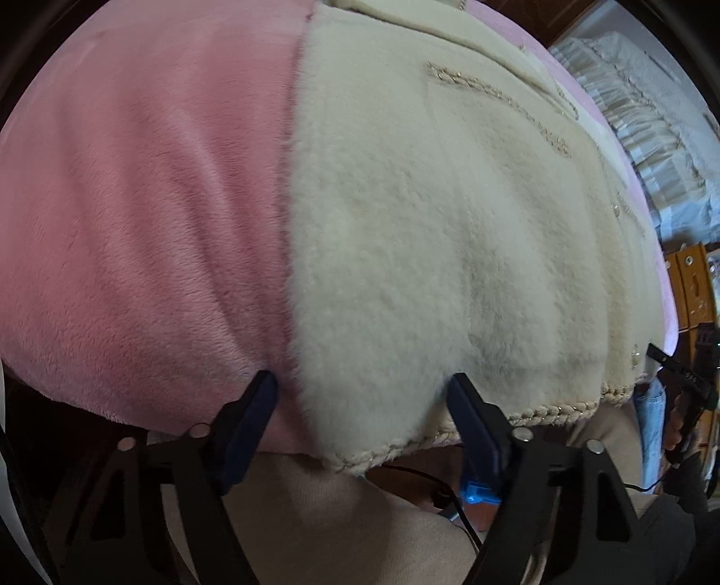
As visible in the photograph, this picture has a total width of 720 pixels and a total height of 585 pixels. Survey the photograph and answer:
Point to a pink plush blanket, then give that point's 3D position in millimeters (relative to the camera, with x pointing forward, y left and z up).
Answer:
[135, 203], at (82, 93, 43)

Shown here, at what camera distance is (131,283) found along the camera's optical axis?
82 millimetres

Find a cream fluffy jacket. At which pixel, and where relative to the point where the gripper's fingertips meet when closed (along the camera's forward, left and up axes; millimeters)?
(428,234), offset (-21, -29, 64)

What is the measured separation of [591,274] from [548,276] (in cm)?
5.3

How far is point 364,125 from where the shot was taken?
0.106 metres

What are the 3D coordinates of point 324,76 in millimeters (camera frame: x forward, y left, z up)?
(106, 18, 119)

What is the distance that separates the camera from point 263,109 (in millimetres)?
98

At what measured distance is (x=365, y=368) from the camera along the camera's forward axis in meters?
0.102

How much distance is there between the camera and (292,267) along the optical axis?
0.097 m

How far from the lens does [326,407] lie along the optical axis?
0.100m

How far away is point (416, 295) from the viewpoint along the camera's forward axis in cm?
10.7

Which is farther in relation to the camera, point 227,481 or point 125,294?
point 125,294

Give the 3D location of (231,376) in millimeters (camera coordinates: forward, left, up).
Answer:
(98, 49, -27)

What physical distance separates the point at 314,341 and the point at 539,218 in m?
0.139

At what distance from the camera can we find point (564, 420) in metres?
0.126

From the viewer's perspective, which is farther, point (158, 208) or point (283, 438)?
point (283, 438)

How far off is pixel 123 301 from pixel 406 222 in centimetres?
11.9

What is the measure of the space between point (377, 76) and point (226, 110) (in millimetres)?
83
